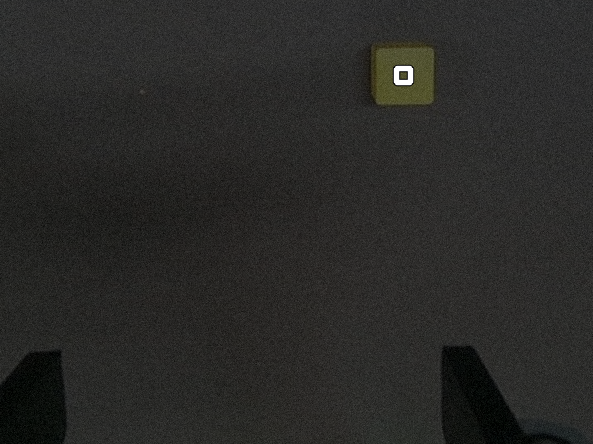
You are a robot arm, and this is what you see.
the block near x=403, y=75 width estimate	5 centimetres
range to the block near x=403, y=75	54 centimetres
